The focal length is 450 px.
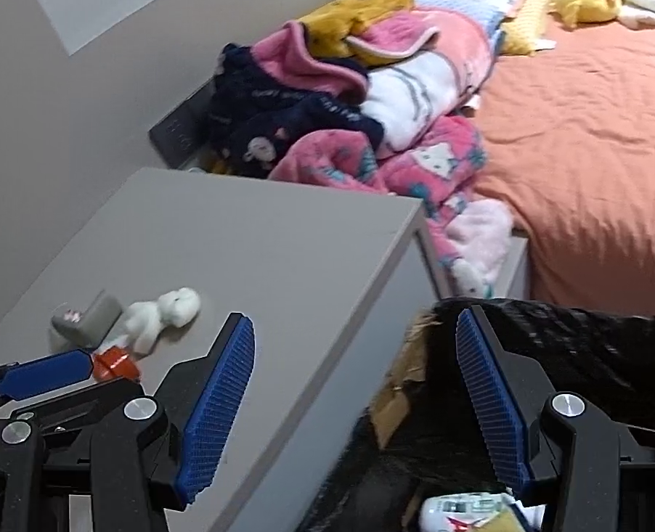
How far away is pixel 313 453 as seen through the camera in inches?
12.42

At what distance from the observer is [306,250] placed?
37.9 centimetres

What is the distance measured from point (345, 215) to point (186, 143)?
1.442 ft

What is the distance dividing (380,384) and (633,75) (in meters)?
0.916

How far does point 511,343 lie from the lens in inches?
14.66

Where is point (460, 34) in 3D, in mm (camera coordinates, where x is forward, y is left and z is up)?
(794, -269, 469)

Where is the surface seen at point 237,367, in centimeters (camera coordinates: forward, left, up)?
(11.0, 2.3, -2.6)

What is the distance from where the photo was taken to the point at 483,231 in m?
0.659

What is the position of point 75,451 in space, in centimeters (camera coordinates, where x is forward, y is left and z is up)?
(7.3, 5.0, -3.8)

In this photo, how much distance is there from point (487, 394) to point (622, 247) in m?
0.663

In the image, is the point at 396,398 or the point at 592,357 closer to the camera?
the point at 592,357

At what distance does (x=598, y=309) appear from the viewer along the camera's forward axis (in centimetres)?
67.5

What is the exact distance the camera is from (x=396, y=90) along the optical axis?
0.687 m

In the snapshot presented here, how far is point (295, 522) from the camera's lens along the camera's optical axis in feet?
1.042

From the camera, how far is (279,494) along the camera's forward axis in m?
0.293

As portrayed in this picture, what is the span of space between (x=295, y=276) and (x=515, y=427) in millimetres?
296

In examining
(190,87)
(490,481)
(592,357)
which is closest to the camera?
(592,357)

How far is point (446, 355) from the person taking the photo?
0.424m

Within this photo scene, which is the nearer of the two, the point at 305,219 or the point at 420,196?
the point at 305,219

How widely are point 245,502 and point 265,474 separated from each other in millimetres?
25

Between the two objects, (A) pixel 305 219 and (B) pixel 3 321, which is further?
(B) pixel 3 321

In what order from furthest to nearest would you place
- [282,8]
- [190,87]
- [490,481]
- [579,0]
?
1. [579,0]
2. [282,8]
3. [190,87]
4. [490,481]

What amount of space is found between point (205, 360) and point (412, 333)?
0.315 meters
